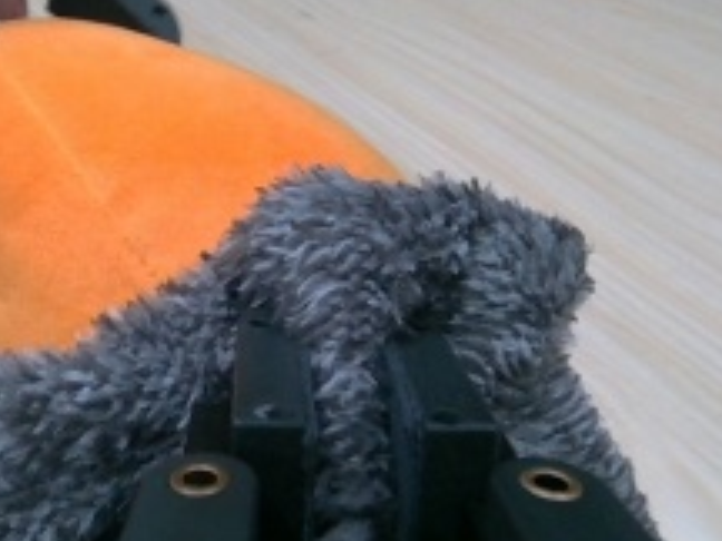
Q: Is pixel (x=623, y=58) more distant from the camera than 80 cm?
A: nope
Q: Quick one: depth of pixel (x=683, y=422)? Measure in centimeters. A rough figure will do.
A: roughly 22 cm
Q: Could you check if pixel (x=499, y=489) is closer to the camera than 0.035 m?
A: nope
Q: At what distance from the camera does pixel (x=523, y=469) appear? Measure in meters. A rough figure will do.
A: roughly 0.07 m
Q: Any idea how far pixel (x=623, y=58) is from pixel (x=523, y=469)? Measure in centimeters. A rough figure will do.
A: roughly 36 cm
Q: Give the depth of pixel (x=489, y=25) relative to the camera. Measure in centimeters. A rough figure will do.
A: roughly 41 cm
